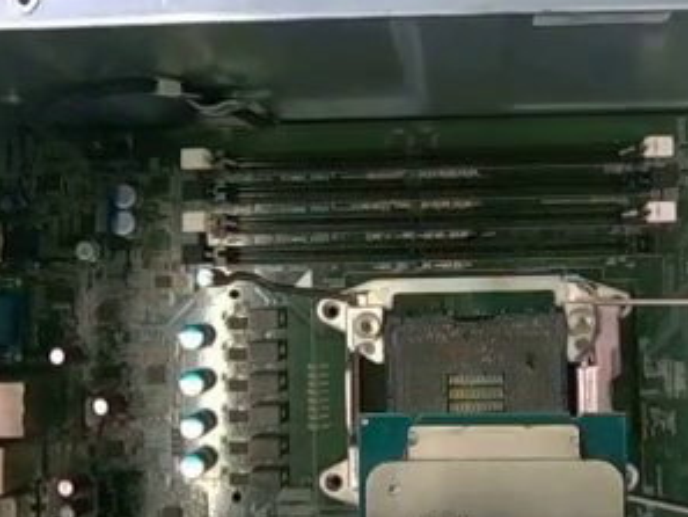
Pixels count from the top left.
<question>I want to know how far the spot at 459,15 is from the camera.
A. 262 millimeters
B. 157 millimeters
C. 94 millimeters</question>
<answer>B.</answer>
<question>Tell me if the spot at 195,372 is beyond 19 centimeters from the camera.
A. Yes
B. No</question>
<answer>A.</answer>
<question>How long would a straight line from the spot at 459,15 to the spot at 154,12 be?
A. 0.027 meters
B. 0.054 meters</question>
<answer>B.</answer>
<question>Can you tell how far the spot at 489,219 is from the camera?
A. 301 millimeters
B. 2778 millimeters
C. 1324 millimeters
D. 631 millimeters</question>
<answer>A.</answer>
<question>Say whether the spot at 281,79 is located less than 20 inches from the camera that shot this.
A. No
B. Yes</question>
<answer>B.</answer>
